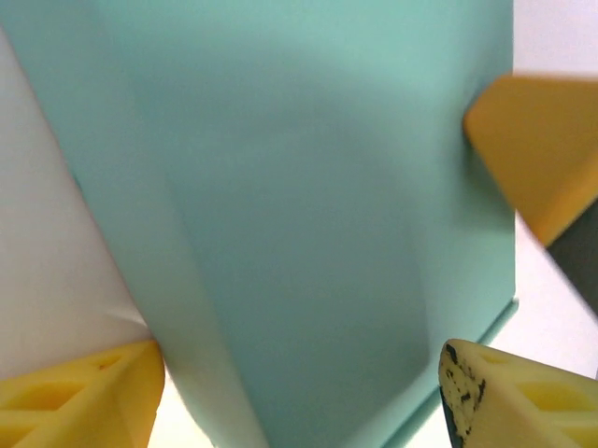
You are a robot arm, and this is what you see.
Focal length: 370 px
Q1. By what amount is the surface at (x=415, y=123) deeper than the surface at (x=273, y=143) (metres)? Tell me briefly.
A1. The surface at (x=415, y=123) is 0.024 meters farther back.

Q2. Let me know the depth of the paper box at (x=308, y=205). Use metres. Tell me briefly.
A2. The camera is 0.073 meters from the paper box at (x=308, y=205).

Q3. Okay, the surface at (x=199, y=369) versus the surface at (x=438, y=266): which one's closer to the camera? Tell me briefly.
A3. The nearer one is the surface at (x=199, y=369).

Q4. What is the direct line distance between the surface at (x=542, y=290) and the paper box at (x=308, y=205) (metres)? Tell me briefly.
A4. My estimate is 0.266 meters.

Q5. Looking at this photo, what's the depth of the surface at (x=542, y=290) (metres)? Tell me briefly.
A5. Around 0.265 meters.

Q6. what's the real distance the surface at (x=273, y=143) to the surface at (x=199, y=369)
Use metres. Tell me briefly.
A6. About 0.052 meters apart.

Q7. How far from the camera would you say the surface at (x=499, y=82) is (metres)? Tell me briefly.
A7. Depth: 0.102 meters.

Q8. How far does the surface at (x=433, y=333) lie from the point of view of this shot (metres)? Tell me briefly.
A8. It's 0.106 meters away.

